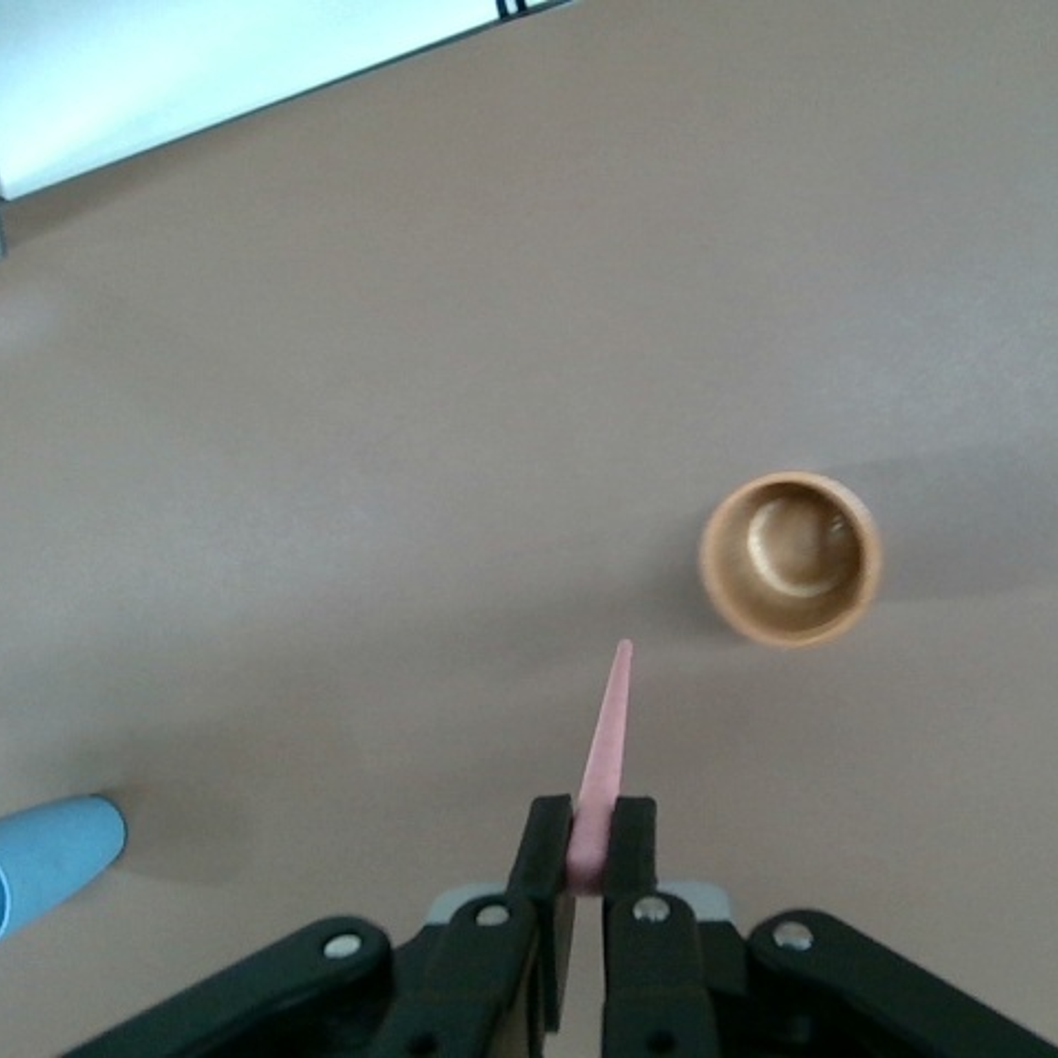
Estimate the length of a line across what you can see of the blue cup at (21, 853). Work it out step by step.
Actual size ≈ 6.8 cm
Opposite edges: (9, 817), (41, 913)
Size in the image = √((41 - 9)² + (913 - 817)²) = 101 px
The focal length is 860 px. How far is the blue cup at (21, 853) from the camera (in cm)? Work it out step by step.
Distance = focal length × actual size / size in the image = 860 × 6.8 / 101 = 57.9 cm
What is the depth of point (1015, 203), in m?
0.48
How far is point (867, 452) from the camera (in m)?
0.51
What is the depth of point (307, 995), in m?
0.10
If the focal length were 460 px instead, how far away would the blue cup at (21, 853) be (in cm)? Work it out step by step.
Distance = focal length × actual size / size in the image = 460 × 6.8 / 101 = 31.0 cm
